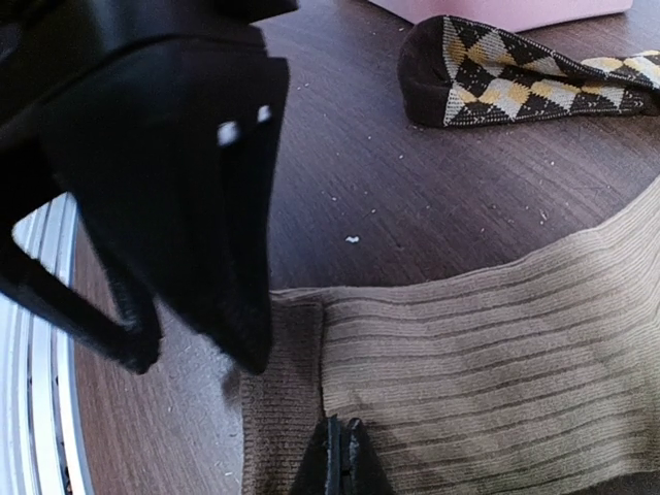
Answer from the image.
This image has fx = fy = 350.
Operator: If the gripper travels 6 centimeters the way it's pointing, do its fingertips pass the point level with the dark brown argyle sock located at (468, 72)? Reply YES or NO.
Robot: NO.
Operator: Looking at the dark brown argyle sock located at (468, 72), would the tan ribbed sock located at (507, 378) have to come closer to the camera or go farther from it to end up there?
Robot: farther
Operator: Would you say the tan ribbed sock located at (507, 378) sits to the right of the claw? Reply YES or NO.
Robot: YES.
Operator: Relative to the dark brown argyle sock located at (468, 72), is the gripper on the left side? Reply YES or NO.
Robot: YES.
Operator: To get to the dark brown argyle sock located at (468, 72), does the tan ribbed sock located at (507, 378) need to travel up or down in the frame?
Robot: up
